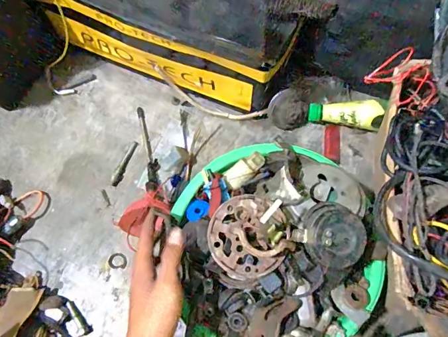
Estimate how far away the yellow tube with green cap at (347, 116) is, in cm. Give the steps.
Edges: (309, 105), (383, 116)
Real size ≈ 12.4 cm
Size in the image = √((383 - 309)² + (116 - 105)²) = 75 px
Focal length ≈ 380 px
Distance = focal length × real size / size in the image = 380 × 12.4 / 75 = 62.8 cm
